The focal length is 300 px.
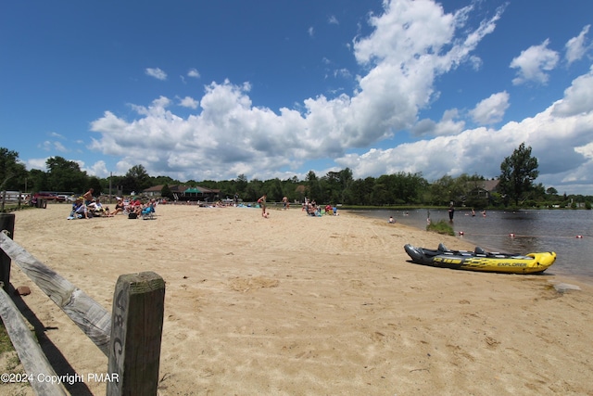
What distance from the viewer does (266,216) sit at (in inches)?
882

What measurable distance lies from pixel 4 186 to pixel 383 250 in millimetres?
29826

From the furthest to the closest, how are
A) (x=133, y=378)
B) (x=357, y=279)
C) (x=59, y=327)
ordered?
(x=357, y=279) → (x=59, y=327) → (x=133, y=378)

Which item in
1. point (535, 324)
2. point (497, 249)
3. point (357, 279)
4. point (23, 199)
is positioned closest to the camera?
point (535, 324)

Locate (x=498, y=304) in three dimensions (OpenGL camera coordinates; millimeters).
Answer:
(3956, -2092, -5824)

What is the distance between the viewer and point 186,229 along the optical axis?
14156 mm

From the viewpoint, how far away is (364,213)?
51.1m

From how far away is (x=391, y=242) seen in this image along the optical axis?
13.5m

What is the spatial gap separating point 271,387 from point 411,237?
555 inches

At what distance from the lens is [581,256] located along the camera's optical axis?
1330 centimetres

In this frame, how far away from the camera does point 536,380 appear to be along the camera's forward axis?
335 cm

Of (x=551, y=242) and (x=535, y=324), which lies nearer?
(x=535, y=324)

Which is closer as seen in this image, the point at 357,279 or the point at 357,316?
the point at 357,316

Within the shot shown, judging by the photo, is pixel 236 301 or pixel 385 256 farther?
pixel 385 256

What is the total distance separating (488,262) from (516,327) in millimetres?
5006

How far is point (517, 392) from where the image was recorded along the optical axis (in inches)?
123

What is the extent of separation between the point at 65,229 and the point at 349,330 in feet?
45.6

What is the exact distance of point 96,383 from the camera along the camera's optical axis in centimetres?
288

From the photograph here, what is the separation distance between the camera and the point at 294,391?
2.94 m

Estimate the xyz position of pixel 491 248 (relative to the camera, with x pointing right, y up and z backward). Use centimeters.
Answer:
(1044, -268, -1588)

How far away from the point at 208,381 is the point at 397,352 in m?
2.26

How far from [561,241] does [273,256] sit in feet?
64.5

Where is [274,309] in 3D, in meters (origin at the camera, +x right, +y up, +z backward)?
(-0.36, -1.85, -4.93)
